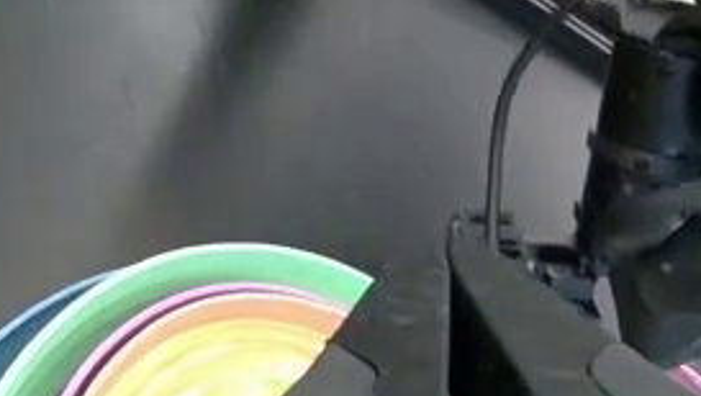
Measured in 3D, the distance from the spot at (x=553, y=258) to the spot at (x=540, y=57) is 27.8 centimeters.
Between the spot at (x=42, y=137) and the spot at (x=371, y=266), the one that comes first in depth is the spot at (x=42, y=137).
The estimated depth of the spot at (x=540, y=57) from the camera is 66.2 centimeters.
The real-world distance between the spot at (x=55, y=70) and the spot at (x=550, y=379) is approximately 36.6 centimeters.
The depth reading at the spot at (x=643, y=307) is 37.0 centimeters.
